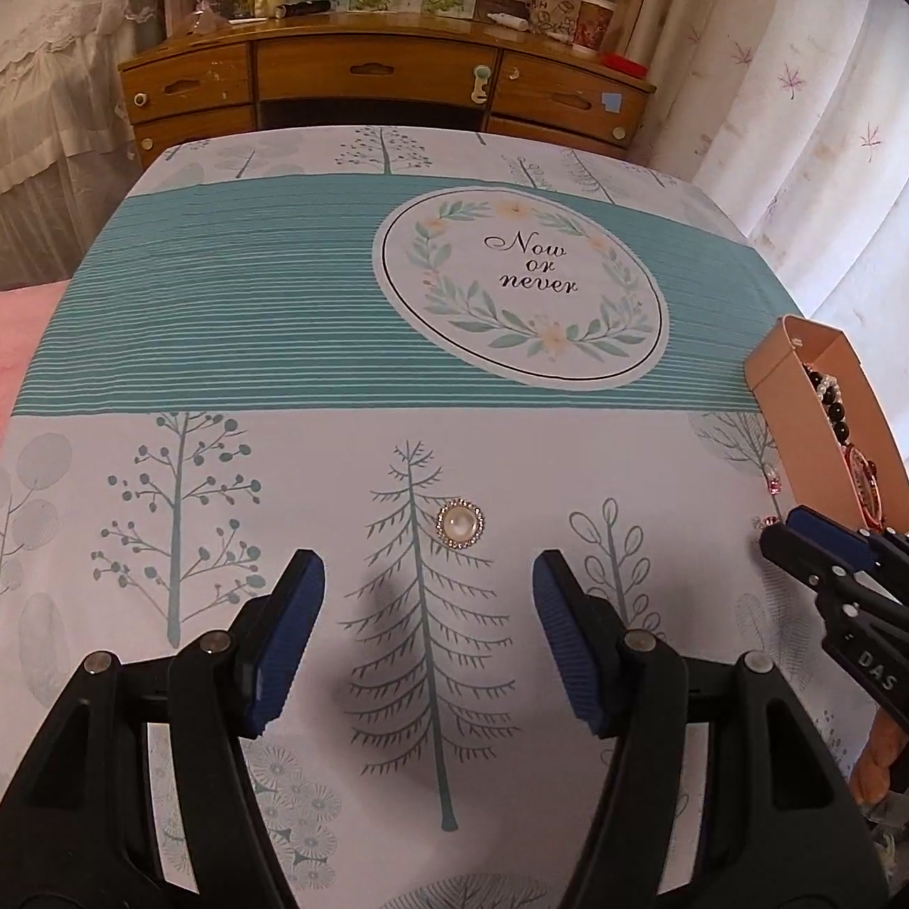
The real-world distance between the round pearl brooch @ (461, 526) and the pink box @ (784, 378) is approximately 10.0 in.
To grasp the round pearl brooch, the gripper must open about 0.9 in.
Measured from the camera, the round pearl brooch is 7.4 in away.
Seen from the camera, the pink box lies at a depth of 8.8 in.
